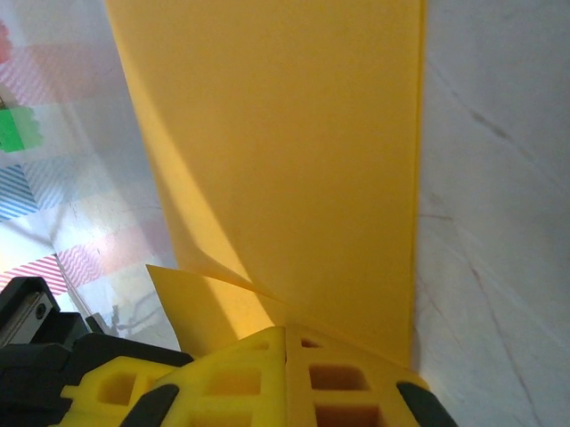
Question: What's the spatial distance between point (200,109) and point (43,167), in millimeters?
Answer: Roughly 338 millimeters.

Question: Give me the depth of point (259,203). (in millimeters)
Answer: Roughly 86 millimeters.

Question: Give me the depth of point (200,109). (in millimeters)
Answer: Roughly 91 millimeters.

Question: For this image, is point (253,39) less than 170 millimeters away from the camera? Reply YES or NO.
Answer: YES.

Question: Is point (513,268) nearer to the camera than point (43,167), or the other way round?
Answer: Point (513,268).

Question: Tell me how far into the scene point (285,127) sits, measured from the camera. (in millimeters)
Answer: Roughly 70 millimeters.

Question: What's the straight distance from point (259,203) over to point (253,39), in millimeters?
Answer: Roughly 36 millimeters.

